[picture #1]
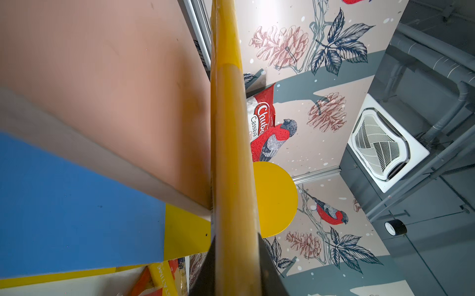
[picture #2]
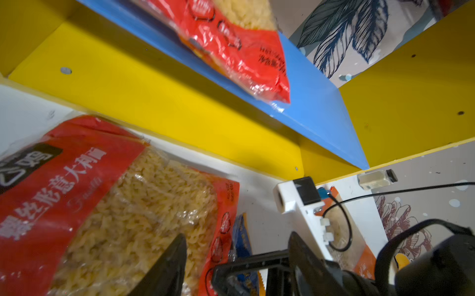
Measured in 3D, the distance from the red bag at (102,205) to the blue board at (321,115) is twenty-nine centimetres.
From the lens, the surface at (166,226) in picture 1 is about forty-nine centimetres away.
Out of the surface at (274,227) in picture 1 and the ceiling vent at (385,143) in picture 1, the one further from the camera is the ceiling vent at (385,143) in picture 1.
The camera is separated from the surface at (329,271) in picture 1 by seventy-six centimetres.
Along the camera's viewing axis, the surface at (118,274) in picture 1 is forty-seven centimetres out.
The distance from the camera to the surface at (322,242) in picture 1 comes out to eighty-three centimetres.
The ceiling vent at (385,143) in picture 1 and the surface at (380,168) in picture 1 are thirty-eight centimetres apart.
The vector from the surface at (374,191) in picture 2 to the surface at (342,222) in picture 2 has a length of fifty-two centimetres.
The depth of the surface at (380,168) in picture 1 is two hundred twenty-four centimetres.
